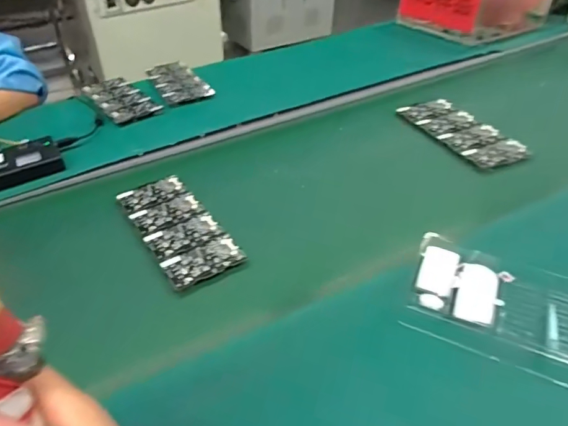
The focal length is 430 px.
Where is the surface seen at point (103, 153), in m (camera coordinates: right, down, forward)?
(-0.318, -0.105, 0.733)

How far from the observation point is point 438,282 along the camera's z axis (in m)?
0.50

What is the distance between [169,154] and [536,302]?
555 mm

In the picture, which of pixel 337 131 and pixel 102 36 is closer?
pixel 337 131

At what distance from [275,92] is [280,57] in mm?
139

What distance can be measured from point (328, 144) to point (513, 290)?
0.39 meters

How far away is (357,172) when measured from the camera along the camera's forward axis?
74.2cm

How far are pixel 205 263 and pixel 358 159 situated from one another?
0.35 metres

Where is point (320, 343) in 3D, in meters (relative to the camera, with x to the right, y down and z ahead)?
(0.042, 0.158, 0.523)

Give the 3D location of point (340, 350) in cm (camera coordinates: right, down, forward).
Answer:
(6.6, 16.6, 52.6)

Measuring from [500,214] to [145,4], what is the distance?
7.234ft

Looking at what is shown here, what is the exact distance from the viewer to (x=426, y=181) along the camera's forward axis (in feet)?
2.38

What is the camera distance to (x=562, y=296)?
50.2cm

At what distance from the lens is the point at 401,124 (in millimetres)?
821

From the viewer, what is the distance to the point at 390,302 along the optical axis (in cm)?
53.4

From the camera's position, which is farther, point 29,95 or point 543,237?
point 29,95

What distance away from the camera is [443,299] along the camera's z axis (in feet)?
1.60

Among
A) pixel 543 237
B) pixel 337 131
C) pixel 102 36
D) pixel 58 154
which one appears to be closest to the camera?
pixel 543 237

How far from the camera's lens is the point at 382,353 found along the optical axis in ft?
1.73

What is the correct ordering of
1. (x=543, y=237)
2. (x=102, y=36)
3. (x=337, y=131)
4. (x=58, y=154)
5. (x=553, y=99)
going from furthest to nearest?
(x=102, y=36), (x=553, y=99), (x=337, y=131), (x=58, y=154), (x=543, y=237)

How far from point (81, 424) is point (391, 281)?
0.41 meters

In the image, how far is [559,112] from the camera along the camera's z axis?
888 millimetres

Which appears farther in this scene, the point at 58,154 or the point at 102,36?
the point at 102,36
